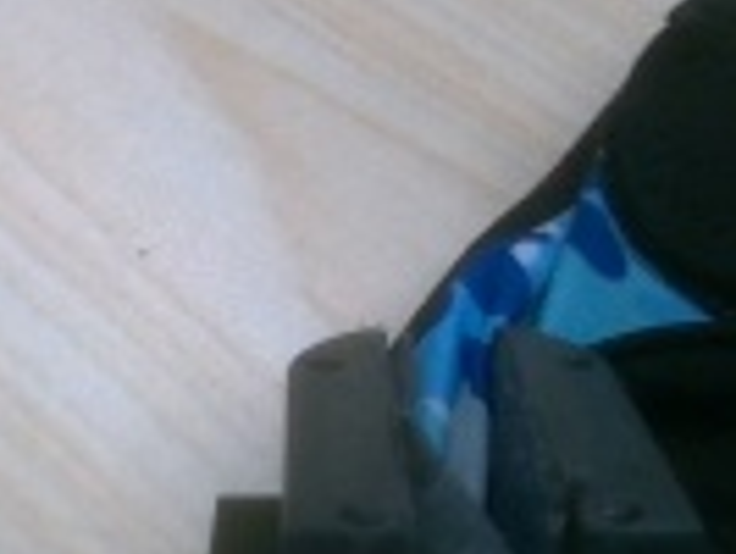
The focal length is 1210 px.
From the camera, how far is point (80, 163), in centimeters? Point (80, 163) sits about 12.9 cm away.
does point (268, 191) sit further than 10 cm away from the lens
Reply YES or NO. YES
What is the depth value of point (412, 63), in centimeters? It's 13.5 cm away.
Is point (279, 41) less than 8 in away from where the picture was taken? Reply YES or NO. YES
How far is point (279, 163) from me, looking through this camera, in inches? Depth: 5.1 in.
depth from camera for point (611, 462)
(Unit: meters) Point (611, 462) sits about 0.078 m away.
